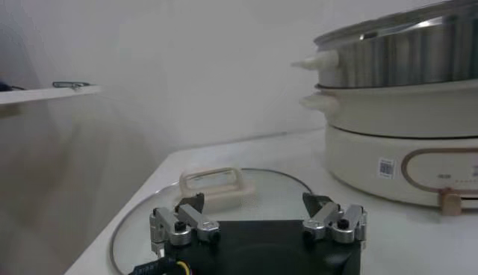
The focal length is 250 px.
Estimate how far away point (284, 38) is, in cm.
64.3
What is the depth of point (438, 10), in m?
0.225
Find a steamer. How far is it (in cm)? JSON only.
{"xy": [403, 141], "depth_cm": 26.7}
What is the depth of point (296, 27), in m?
0.635
